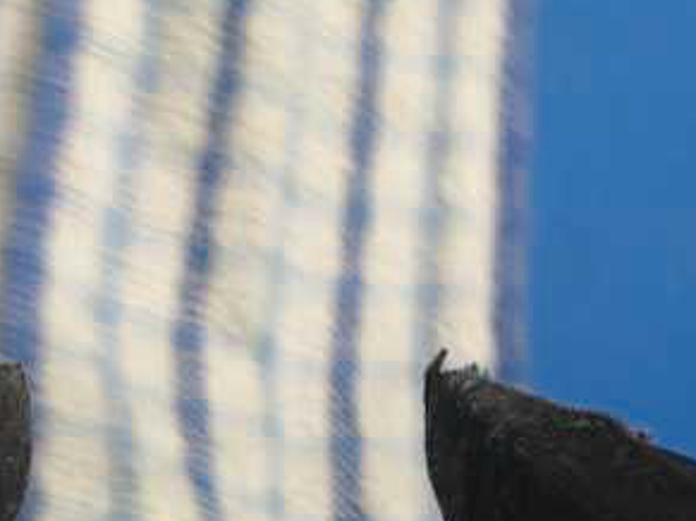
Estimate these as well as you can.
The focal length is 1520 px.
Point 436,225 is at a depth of 26.0 cm.
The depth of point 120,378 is 23.0 cm.
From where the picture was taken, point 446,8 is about 27.1 cm away.
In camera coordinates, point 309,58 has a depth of 25.8 cm.
